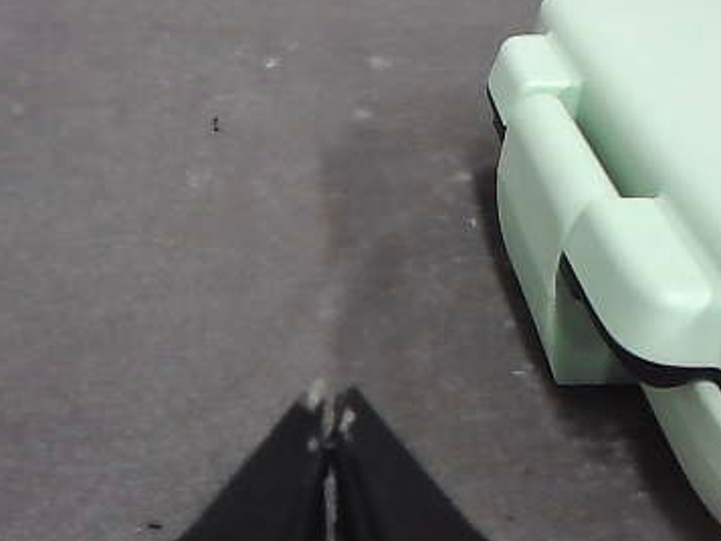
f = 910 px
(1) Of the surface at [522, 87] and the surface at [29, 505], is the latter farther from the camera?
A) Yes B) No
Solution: B
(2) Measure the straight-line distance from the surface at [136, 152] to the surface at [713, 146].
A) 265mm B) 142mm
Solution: A
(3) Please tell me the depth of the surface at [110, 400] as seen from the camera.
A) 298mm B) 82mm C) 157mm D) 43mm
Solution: A
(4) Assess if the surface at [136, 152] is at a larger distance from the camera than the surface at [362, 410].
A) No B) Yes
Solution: B
